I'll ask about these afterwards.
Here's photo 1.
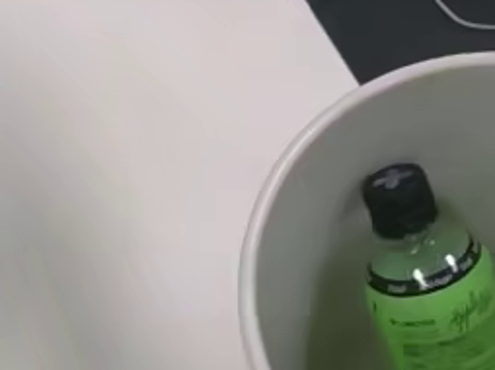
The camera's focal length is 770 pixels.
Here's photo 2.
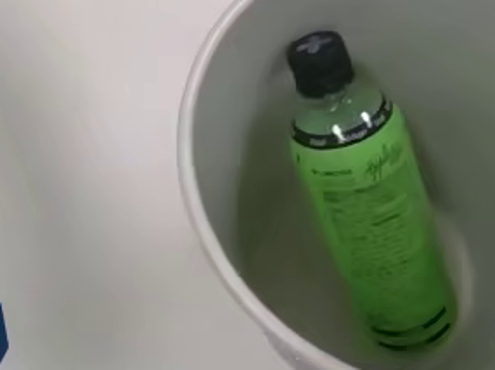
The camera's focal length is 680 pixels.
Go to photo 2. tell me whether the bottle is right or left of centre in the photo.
right
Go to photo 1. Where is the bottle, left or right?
right
